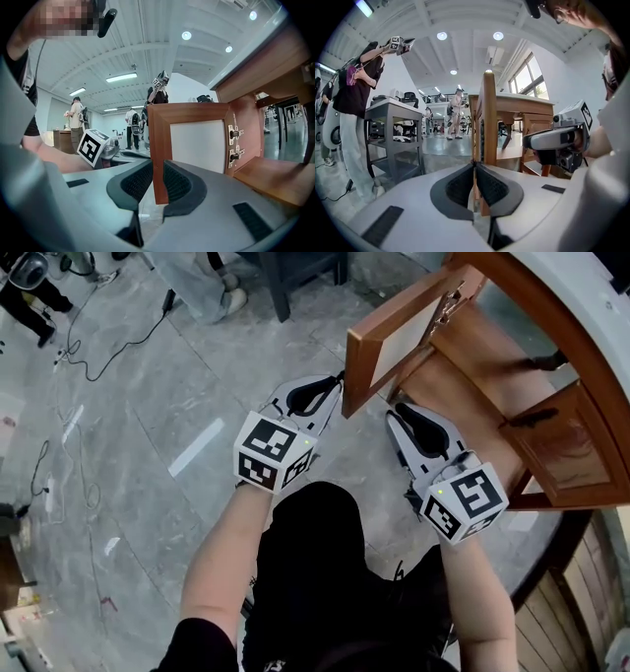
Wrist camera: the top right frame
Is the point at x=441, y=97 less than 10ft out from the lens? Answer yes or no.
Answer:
No.
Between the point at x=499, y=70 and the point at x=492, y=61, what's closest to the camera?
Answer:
point at x=492, y=61
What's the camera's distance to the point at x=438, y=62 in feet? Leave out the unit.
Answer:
16.3
